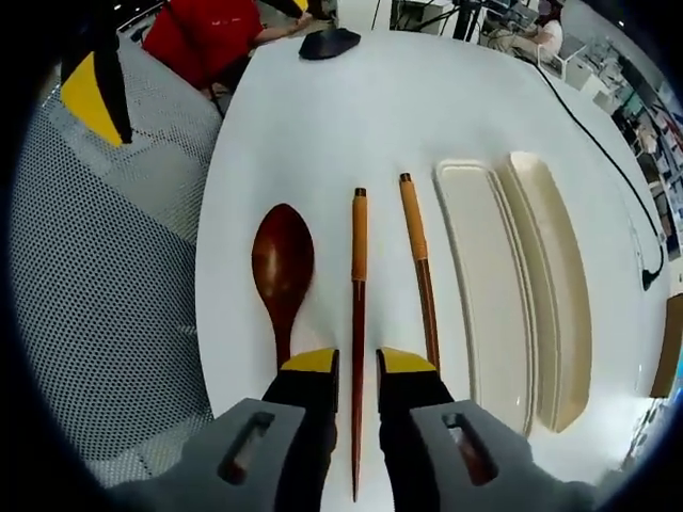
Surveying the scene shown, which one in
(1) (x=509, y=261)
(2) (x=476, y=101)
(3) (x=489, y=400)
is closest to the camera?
(3) (x=489, y=400)

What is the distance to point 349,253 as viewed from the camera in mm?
139

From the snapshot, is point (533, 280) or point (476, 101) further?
point (476, 101)

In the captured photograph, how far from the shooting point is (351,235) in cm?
14.3

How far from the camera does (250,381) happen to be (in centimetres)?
11.6

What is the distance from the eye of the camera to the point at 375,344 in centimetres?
12.3

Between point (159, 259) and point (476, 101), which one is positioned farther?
point (476, 101)

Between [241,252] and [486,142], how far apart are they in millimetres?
229

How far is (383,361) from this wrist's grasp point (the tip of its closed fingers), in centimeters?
3.8

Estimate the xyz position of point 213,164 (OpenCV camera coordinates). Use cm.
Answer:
(-12.5, -7.7, 16.6)

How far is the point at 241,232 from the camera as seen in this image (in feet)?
0.477

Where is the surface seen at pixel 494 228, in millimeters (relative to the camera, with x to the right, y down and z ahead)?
(104, -16, 142)

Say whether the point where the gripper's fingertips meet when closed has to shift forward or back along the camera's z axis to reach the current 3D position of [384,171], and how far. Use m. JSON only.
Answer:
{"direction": "forward", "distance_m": 0.030}

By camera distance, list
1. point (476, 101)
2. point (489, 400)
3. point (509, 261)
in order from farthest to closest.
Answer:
1. point (476, 101)
2. point (509, 261)
3. point (489, 400)

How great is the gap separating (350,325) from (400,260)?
5.0cm

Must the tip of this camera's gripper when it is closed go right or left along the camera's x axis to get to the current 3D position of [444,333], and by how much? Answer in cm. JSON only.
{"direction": "right", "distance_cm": 4.5}

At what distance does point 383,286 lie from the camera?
133 millimetres

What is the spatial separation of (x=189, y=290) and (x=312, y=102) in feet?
0.668

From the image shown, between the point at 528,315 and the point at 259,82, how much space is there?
36.5 centimetres

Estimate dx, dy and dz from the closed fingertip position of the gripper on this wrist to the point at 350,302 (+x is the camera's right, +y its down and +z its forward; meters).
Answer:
(-0.012, -0.025, 0.003)

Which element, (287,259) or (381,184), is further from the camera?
(381,184)

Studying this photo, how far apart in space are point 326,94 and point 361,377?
0.246m

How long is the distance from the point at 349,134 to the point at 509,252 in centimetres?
15.6

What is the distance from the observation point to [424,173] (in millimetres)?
156

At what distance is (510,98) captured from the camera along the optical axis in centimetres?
20.0

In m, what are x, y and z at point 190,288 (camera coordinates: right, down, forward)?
(-0.131, 0.031, 0.146)

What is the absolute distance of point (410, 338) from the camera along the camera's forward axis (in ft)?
0.405
